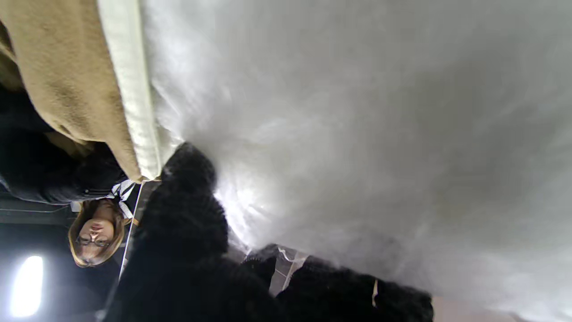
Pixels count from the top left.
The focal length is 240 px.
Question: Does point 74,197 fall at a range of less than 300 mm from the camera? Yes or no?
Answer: yes

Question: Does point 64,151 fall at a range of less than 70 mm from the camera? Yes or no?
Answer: no

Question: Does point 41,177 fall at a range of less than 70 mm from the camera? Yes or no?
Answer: no

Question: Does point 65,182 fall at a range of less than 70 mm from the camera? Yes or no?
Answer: no

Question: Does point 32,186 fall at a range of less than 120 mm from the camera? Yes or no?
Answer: no

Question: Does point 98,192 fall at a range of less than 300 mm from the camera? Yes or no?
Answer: yes

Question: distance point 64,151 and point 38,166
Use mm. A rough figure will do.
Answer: 17 mm

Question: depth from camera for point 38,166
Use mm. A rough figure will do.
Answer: 161 mm

